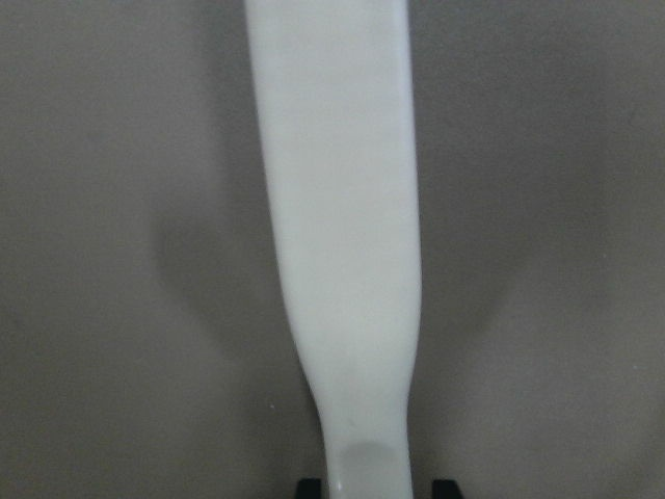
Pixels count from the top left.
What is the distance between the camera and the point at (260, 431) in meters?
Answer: 0.205 m
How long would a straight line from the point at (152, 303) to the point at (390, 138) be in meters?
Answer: 0.116 m
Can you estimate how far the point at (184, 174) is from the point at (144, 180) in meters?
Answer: 0.016 m
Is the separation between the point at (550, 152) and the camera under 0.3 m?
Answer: Yes
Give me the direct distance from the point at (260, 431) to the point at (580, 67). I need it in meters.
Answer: 0.188 m
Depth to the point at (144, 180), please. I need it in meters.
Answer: 0.184 m
